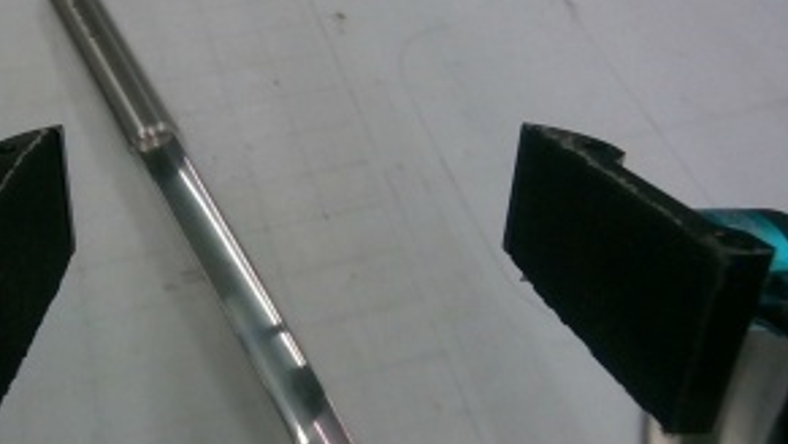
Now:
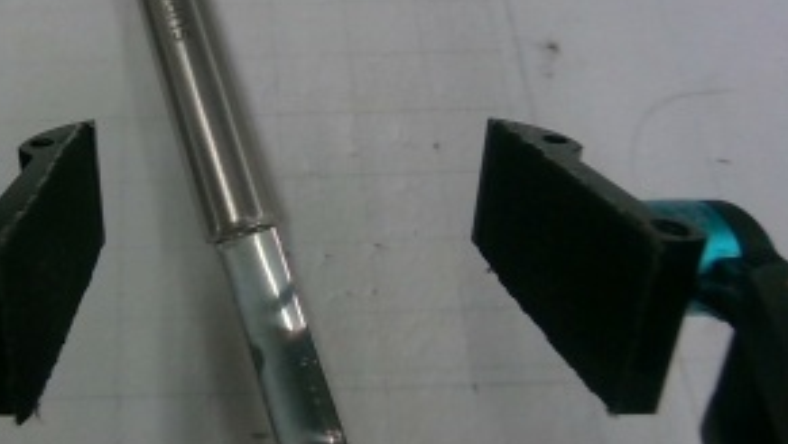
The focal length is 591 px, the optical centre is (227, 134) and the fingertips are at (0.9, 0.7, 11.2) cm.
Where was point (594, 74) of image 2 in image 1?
[368, 28]
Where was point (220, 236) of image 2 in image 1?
[135, 144]
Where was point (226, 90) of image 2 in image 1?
[129, 63]
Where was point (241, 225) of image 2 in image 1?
[146, 136]
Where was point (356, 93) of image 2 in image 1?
[217, 59]
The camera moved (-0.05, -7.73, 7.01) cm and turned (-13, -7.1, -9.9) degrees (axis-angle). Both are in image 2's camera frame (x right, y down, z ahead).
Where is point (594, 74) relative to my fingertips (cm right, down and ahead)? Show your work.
In image 1: (368, 28)
Lens distortion: small
Without the rotation = (368, 28) rotated by (13, 7.1, 9.9) degrees = (491, -90)
Shift in y = -90 - 74 = -164 px
Pixels from centre = -90 - 134 = -224 px
Depth = (focal length * move down - pixels from centre * move ahead) / shift = (591 * (-7.73) - (-224) * 7.01) / (-164) = (-4568.43 - (-1570.24)) / (-164) = -2998.19 / (-164) = 18.3 cm
Right of the camera = (x - centre x) * depth / focal length = (594 - 227) * 18.3 / 591 = 11.4 cm
Down from the camera = (y - centre y) * depth / focal length = (74 - 134) * 18.3 / 591 = -1.9 cm
From the fingertips = (right, down, depth) - fingertips = (11.4, -1.9, 18.3) - (0.9, 0.7, 11.2) = (10.5, -2.6, 7.1) cm
If I closed now, would that point be between the fingertips? no
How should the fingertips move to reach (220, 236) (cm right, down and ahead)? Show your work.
In image 1: (135, 144)
Lens distortion: small
Without the rotation = (135, 144) rotated by (13, 7.1, 9.9) degrees = (219, -1)
Shift in y = -1 - 236 = -237 px
Pixels from centre = -1 - 134 = -135 px
Depth = (focal length * move down - pixels from centre * move ahead) / shift = (591 * (-7.73) - (-135) * 7.01) / (-237) = (-4568.43 - (-946.35)) / (-237) = -3622.08 / (-237) = 15.3 cm
Right of the camera = (x - centre x) * depth / focal length = (220 - 227) * 15.3 / 591 = -0.2 cm
Down from the camera = (y - centre y) * depth / focal length = (236 - 134) * 15.3 / 591 = 2.6 cm
From the fingertips = (right, down, depth) - fingertips = (-0.2, 2.6, 15.3) - (0.9, 0.7, 11.2) = (-1.1, 1.9, 4.1) cm
If I closed now, would that point be between the fingertips? no
